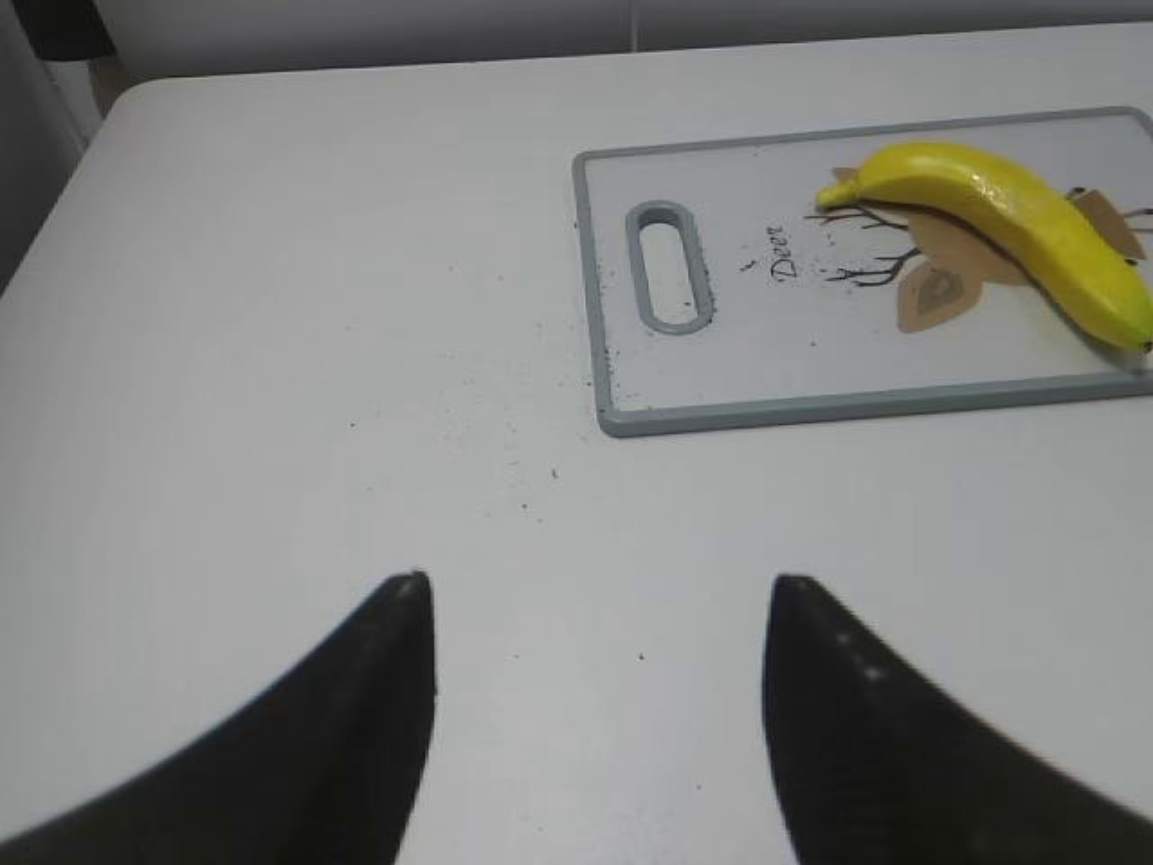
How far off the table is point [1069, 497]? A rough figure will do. 0 cm.
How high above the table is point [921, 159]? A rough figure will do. 3 cm.
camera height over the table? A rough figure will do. 34 cm.
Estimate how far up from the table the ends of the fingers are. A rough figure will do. 22 cm.
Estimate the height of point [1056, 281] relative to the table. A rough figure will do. 2 cm.
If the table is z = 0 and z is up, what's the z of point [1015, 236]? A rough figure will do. 2 cm.
